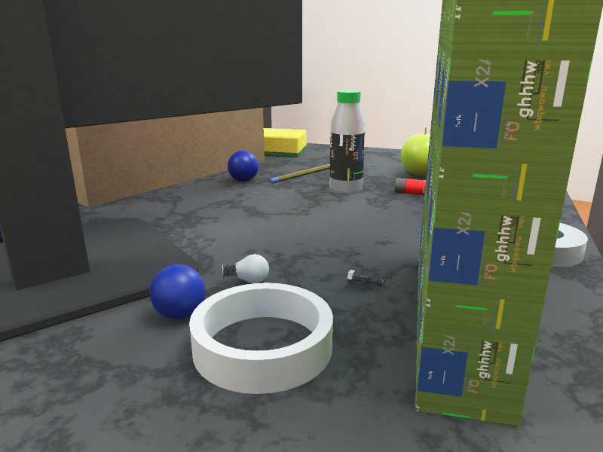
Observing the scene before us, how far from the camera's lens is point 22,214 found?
0.381m

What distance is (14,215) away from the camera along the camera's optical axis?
0.378 m

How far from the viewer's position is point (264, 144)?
2.749 feet

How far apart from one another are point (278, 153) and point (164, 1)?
1.410 feet

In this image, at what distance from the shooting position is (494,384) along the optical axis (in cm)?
26.7

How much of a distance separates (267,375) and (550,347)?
19.3 cm

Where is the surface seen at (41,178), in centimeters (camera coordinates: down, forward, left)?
(-3.6, 38.1, 19.6)

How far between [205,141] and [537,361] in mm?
528

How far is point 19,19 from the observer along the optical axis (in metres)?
0.344

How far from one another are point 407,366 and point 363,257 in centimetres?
16.4

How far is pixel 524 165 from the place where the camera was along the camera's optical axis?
22.4 centimetres

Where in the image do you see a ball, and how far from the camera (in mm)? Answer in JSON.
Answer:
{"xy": [243, 166], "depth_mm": 680}

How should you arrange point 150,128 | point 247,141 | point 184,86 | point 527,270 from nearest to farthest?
point 527,270 → point 184,86 → point 150,128 → point 247,141

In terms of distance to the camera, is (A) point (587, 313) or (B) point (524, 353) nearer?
(B) point (524, 353)

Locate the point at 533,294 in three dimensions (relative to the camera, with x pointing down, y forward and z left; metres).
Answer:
(0.033, 0.244, -0.112)

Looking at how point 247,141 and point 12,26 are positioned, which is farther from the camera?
point 247,141

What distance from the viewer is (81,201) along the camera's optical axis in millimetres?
615

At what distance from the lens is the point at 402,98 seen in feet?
10.189
